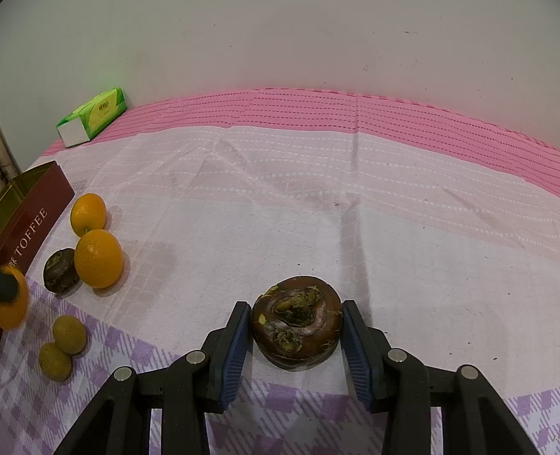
From where this photo was taken, how far away is the point at [451, 365] (millimetres)?
About 93 mm from the camera.
please estimate depth for the point at [487, 195]
[millimetres]
I'd say 180 mm.
Tell me how far into the scene the point at [449, 213] sits, measured from the camera. [millimetres]
Maybe 165 mm.
The point at [362, 256] is how far from the camera (millimetres)?
It's roughly 143 mm from the lens.
Of the point at [368, 239] and the point at [244, 157], is the latter farther from the camera?
yes
How far away does the point at [223, 441] sit from the point where this was shot (millimetres)?
Depth: 81 mm.
Straight-line distance, the point at [449, 213] to the point at [451, 365] (millimetres)?
118 mm or so.
